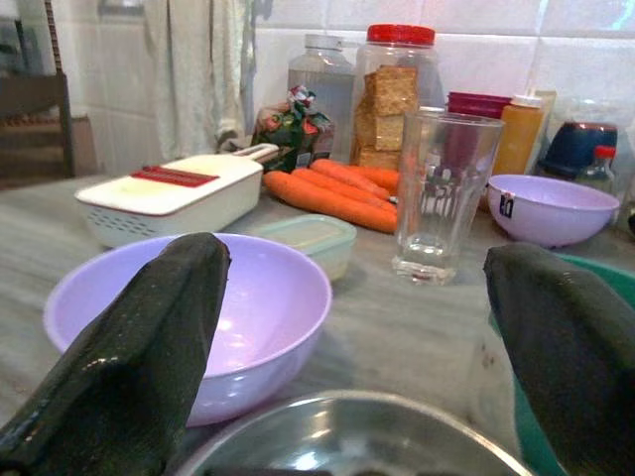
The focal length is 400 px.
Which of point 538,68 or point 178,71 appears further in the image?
point 178,71

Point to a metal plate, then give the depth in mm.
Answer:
[347,437], 179 mm

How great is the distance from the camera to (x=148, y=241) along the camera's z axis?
0.839ft

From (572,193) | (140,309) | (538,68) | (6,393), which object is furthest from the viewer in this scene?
(538,68)

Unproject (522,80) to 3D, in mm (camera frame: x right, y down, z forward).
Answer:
(311, -233, 612)

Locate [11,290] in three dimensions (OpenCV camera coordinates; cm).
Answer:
(-23.4, 4.3, 30.4)

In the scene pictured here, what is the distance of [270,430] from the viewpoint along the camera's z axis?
0.566ft

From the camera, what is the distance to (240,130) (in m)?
0.868

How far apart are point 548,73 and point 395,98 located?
8.94 inches

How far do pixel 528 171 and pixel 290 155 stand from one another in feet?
1.146

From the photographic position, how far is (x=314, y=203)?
505mm

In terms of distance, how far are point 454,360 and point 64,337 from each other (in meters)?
0.225

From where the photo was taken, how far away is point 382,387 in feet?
0.782

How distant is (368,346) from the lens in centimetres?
27.5

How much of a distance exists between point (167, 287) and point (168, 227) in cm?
30.0

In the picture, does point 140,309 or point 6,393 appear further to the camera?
point 6,393

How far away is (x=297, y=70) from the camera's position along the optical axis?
70.9 cm

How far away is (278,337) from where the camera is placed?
238mm
